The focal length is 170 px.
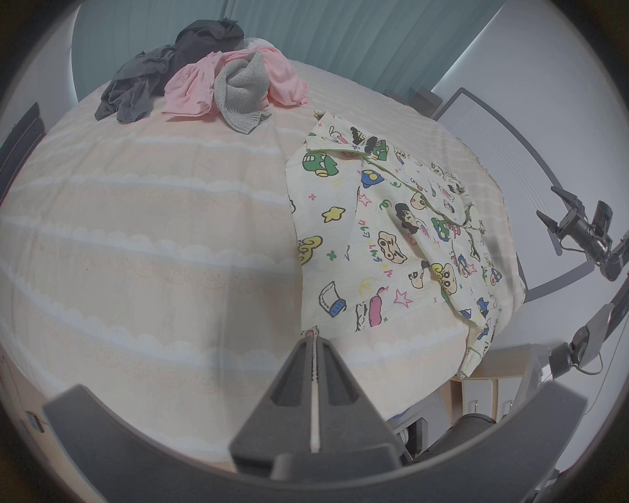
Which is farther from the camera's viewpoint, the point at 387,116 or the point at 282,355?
the point at 387,116

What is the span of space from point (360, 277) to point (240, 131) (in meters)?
0.259

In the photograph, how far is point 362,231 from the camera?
200 millimetres

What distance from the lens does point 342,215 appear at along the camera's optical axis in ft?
0.562

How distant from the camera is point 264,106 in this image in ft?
0.828

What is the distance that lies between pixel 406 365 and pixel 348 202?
7.50 inches

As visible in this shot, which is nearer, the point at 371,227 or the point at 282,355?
the point at 282,355

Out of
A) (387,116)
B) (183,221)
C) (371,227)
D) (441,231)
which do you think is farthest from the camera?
(387,116)

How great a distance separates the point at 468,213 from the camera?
31.5 cm

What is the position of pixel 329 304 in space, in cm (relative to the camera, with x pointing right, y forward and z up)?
(1.2, 12.9, -4.1)

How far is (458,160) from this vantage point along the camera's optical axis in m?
0.560

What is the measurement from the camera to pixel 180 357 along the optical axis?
0.298 feet

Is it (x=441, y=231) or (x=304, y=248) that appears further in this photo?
(x=441, y=231)

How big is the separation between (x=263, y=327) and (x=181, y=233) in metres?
0.108

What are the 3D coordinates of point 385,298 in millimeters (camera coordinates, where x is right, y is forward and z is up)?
(75, 165, -49)

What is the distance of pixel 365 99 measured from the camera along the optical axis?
22.62 inches

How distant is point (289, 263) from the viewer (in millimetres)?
151

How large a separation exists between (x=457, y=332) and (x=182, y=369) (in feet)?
1.089

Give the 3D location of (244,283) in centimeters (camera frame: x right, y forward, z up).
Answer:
(-5.6, 13.0, -2.6)

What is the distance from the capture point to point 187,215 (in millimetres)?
134

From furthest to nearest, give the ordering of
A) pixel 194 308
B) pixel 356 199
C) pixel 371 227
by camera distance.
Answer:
1. pixel 371 227
2. pixel 356 199
3. pixel 194 308

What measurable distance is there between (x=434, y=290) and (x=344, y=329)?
0.525ft

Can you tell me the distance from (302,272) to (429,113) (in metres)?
1.775
